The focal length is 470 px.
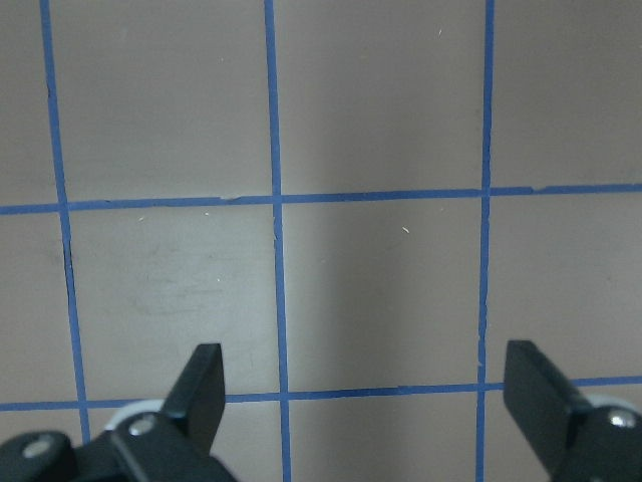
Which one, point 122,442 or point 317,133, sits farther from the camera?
point 317,133

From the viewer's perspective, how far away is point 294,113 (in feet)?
1.71

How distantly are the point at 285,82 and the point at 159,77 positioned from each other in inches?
5.38

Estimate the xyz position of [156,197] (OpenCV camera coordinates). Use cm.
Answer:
(-19.4, -4.7, 52.9)

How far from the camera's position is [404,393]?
571 millimetres

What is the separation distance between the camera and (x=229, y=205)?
53.3 centimetres

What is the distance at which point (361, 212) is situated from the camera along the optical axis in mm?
539

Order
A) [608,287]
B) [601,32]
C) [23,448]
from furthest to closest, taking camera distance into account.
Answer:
[608,287] > [601,32] > [23,448]

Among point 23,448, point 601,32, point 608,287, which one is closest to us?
point 23,448

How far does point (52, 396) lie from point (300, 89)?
0.46m

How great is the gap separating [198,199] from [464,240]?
12.23 inches

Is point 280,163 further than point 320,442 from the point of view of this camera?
No

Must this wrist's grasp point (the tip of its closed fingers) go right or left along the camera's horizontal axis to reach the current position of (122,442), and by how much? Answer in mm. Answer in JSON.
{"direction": "left", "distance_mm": 53}

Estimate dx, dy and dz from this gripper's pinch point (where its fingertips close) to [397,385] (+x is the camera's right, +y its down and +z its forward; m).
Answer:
(0.072, 0.138, 0.410)

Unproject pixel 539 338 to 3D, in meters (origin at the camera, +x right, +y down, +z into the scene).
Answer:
(0.254, 0.121, 0.568)

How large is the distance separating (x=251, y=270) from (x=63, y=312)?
0.731ft

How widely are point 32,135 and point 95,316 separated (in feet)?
0.70

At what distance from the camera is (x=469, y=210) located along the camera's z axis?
54.3 centimetres

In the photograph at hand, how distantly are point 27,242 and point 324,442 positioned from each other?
16.49 inches

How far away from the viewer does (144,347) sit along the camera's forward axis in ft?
1.81

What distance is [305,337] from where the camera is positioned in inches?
21.93

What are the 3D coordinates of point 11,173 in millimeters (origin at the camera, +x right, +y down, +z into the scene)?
(-353, -74, 520)

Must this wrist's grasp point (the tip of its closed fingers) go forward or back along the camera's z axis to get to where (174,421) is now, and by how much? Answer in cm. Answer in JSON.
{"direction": "back", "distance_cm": 5.2}

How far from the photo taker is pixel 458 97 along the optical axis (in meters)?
0.53

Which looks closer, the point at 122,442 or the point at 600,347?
the point at 122,442

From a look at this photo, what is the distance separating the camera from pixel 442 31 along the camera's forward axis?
1.690ft

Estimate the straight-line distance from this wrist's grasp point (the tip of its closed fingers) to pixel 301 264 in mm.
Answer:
388
